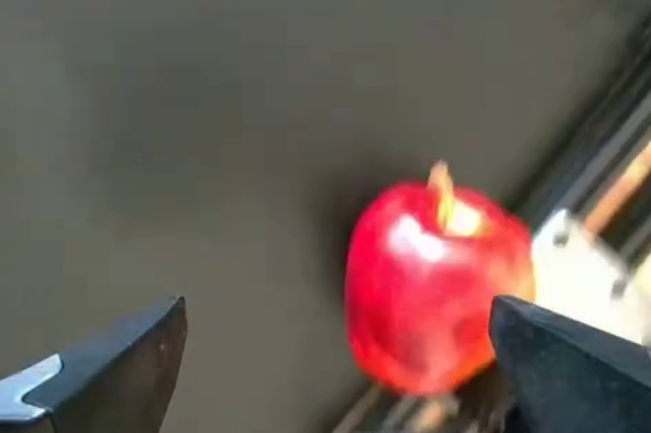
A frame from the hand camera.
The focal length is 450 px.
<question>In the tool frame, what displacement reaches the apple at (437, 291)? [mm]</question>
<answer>right: 38 mm, down: 21 mm, forward: 57 mm</answer>
